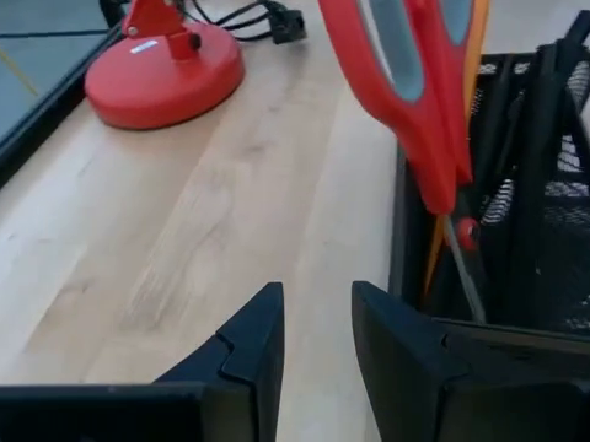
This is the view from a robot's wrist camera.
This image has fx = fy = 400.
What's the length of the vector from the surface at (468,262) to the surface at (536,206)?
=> approximately 28mm
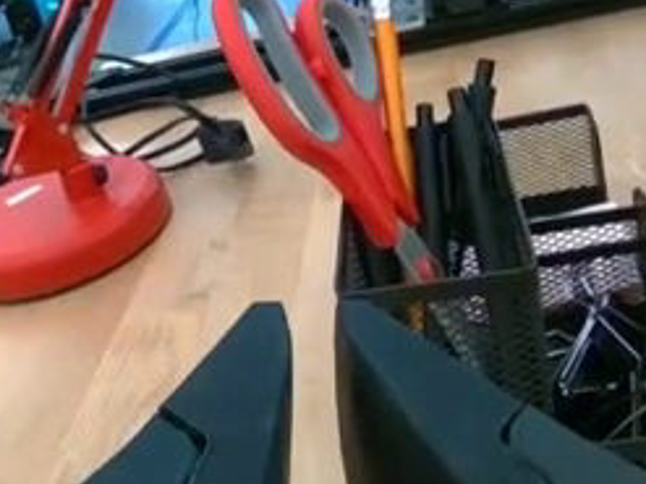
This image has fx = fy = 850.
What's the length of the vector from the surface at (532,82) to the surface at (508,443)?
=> approximately 539mm
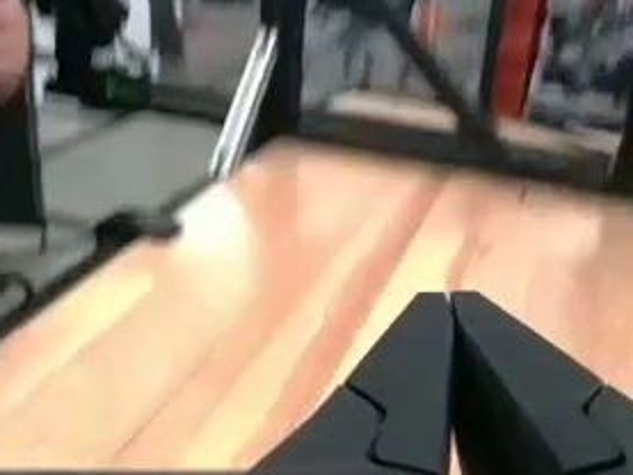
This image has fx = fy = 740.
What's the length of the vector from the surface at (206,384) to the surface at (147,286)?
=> approximately 111mm
